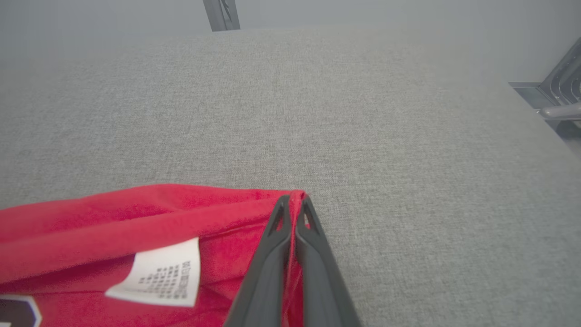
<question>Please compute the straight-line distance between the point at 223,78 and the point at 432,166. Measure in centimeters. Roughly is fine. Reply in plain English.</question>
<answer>distance from the point at 223,78 to the point at 432,166 is roughly 18 cm</answer>
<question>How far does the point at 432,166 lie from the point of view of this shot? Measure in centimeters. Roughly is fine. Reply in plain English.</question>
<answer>Measured from the camera, the point at 432,166 is 14 cm away.</answer>
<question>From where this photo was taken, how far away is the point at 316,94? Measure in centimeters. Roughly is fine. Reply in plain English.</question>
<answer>The camera sees the point at 316,94 at a depth of 18 cm.</answer>
